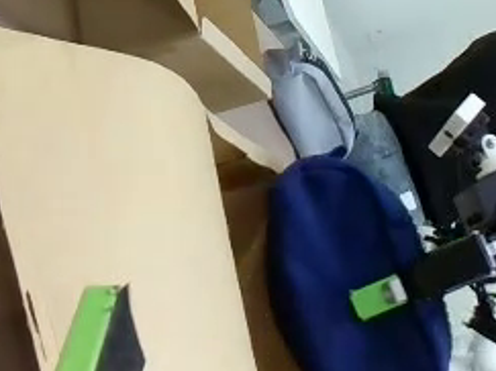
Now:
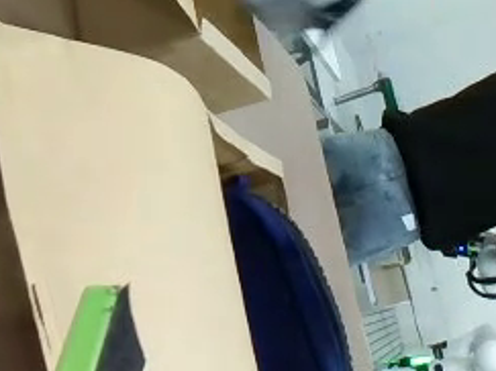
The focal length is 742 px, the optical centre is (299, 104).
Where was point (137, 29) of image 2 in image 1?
[137, 26]
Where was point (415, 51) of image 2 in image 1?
[414, 49]
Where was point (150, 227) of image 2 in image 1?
[149, 228]
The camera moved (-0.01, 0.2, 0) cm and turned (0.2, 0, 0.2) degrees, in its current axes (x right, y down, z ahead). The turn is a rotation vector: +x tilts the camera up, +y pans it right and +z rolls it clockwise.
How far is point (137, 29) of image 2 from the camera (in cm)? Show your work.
Same point in image 1: (137, 26)
Lens distortion: small
With the camera's turn undone = (137, 26) rotated by (-0.2, 0, -0.2) degrees = (137, 29)
Disparity in x = 137 - 137 = 0 px, too small to triangulate
Depth by eye: about 48.2 cm
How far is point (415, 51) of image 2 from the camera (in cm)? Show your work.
Same point in image 1: (414, 49)
Lens distortion: small
With the camera's turn undone = (414, 49) rotated by (-0.2, 0, -0.2) degrees = (414, 51)
Disparity in x = 414 - 415 = -1 px, too small to triangulate
Depth by eye: about 403.0 cm
